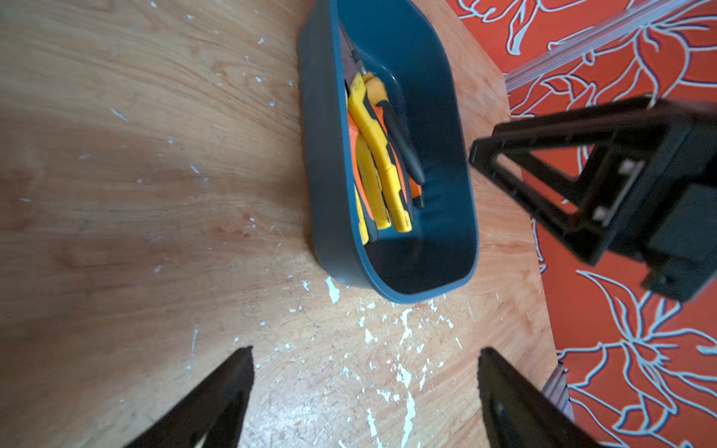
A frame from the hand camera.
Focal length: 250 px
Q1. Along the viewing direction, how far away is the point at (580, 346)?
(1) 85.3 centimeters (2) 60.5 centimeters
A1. (2)

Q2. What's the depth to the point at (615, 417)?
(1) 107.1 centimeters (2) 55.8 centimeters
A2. (2)

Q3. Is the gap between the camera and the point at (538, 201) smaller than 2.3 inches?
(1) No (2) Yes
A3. (1)

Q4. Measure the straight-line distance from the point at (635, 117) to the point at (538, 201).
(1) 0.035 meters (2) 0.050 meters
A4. (2)

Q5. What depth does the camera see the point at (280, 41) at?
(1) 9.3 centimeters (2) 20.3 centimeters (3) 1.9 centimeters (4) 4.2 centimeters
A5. (2)

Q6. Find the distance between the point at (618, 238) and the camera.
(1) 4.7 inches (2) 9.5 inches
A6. (1)

